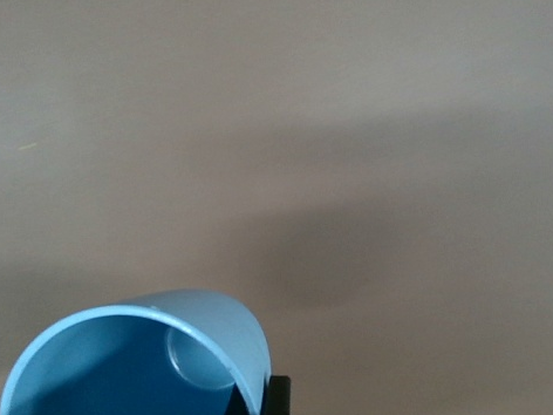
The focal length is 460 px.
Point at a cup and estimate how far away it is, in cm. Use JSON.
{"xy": [134, 372], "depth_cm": 19.0}
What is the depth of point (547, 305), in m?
0.445
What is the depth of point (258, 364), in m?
0.160
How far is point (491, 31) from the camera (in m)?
0.368
